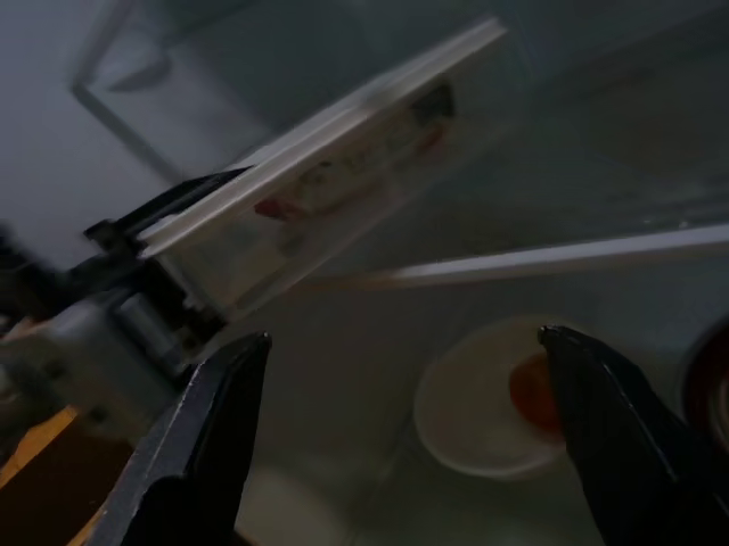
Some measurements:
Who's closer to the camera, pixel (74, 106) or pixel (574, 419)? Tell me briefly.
Closer: pixel (574, 419)
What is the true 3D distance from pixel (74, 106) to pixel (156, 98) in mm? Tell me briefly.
They're about 54 mm apart.
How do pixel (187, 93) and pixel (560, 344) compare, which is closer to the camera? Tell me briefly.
The closer one is pixel (560, 344).
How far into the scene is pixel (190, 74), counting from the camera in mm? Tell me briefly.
Estimated at 351 mm.
